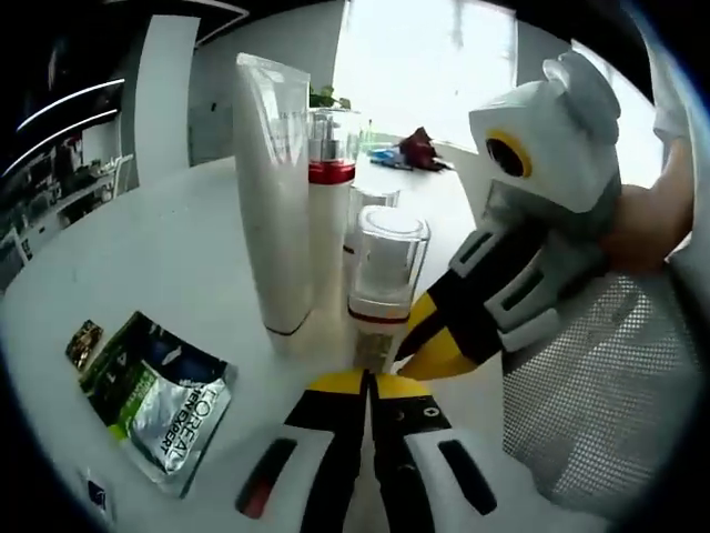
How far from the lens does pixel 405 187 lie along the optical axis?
650 millimetres

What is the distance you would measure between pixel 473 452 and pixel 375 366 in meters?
0.068

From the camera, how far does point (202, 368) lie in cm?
13.7

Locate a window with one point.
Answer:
(444, 68)

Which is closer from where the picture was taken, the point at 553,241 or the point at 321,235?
the point at 553,241

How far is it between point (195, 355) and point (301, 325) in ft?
0.316

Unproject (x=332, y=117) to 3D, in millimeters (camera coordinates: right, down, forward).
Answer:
(-17, -92, 124)

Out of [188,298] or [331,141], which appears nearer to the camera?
[331,141]

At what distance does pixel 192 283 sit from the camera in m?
0.216

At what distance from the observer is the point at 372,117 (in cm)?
202.6

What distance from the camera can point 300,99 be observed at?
9.7 centimetres

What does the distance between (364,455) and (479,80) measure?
8.500 ft

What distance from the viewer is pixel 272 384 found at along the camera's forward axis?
0.469 ft

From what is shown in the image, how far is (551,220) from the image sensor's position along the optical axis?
8.6 cm

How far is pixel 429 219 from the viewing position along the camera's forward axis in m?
0.440

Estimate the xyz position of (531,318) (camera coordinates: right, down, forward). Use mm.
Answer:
(77, 23, 82)

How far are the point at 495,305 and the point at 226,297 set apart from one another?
0.228 meters

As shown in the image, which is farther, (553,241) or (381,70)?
(381,70)
